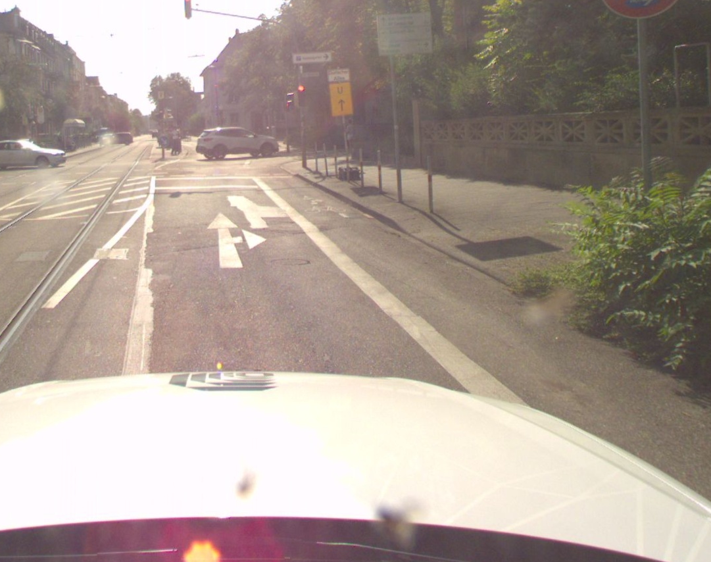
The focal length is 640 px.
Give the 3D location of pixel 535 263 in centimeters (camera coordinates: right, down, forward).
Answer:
(185, -24, 760)

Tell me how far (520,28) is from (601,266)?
5960 millimetres

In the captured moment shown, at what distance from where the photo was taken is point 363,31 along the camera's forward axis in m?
30.2

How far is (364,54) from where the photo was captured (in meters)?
33.1

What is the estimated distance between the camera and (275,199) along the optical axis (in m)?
14.1

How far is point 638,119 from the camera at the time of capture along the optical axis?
11244mm

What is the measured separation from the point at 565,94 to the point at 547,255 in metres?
6.92

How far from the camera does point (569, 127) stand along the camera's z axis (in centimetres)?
1290

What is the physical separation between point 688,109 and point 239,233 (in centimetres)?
672

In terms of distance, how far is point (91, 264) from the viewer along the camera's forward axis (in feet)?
23.5

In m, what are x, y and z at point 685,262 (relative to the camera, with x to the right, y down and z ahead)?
(1.95, -0.17, 4.51)

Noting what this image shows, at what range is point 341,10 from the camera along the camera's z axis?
29.2 metres

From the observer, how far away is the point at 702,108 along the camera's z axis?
9.97 meters

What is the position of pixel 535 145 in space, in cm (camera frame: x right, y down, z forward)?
(358, -280, 1394)

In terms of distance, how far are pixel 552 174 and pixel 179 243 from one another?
7.99 metres

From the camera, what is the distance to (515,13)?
35.6ft

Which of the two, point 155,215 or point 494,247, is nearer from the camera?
point 494,247

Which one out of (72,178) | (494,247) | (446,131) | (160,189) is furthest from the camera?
(72,178)

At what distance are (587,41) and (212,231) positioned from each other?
738 centimetres

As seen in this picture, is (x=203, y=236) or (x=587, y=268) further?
(x=203, y=236)

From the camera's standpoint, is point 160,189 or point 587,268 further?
point 160,189

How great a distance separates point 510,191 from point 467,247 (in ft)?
15.1

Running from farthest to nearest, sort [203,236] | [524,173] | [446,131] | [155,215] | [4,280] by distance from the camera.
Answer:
[446,131] > [524,173] > [155,215] > [203,236] > [4,280]
